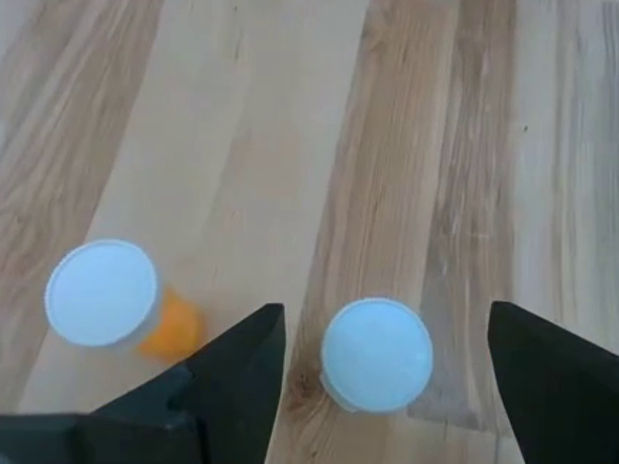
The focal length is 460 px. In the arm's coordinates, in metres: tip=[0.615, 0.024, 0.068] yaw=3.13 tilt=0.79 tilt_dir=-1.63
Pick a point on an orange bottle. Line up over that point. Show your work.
Orange bottle: at (108, 299)
Going straight down, the gripper lands at: (371, 319)
Offset right in the picture ≈ -0.062 m
Offset up in the picture ≈ 0.004 m
Picture right, in the arm's axes = (cos(yaw), sin(yaw)) = (cos(3.13), sin(3.13)) = (-1.000, 0.012)
Picture up, in the arm's axes = (-sin(yaw), cos(yaw)) = (-0.012, -1.000)
Move = offset right * picture right + offset up * picture up = -0.062 * (-1.000, 0.012) + 0.004 * (-0.012, -1.000) = (0.062, -0.005) m
New position = tip + move = (0.615, 0.024) + (0.062, -0.005) = (0.677, 0.019) m
Distance to move = sqrt(0.062^2 + (-0.005)^2) = 0.062 m
Lined up before moving (within 0.02 m)? 0.062 >= 0.02, so no
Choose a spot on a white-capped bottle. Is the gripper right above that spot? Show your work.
White-capped bottle: at (377, 355)
Going straight down, the gripper lands at: (371, 319)
Offset right in the picture ≈ 0.001 m
Offset up in the picture ≈ -0.008 m
Picture right, in the arm's axes = (cos(yaw), sin(yaw)) = (cos(3.13), sin(3.13)) = (-1.000, 0.012)
Picture up, in the arm's axes = (-sin(yaw), cos(yaw)) = (-0.012, -1.000)
Move = offset right * picture right + offset up * picture up = 0.001 * (-1.000, 0.012) + (-0.008) * (-0.012, -1.000) = (-0.001, 0.008) m
New position = tip + move = (0.615, 0.024) + (-0.001, 0.008) = (0.614, 0.032) m
Distance to move = sqrt((-0.001)^2 + 0.008^2) = 0.008 m
Lined up (within 0.02 m)? 0.008 < 0.02, so yes
